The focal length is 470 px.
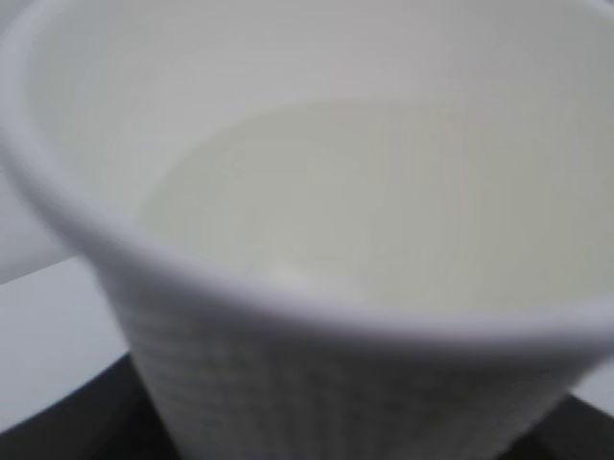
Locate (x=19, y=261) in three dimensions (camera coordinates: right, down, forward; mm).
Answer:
(-250, 41, 415)

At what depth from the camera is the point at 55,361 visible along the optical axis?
31.5 centimetres

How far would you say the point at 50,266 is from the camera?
40.0cm

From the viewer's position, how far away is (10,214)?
1.282 feet

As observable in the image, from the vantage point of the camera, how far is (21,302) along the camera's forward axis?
365mm

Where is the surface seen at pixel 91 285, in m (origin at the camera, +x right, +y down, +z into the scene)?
(-0.172, 0.056, 0.379)

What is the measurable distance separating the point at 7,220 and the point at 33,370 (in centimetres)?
14.4

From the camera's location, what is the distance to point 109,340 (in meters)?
0.328

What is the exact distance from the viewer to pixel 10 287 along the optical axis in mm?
381

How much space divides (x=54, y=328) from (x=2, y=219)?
0.114m

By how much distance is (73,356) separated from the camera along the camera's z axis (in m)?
0.318

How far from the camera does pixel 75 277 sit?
0.387 m

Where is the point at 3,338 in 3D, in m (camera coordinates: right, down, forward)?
(-0.214, 0.088, 0.335)

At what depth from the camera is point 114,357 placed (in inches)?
12.41
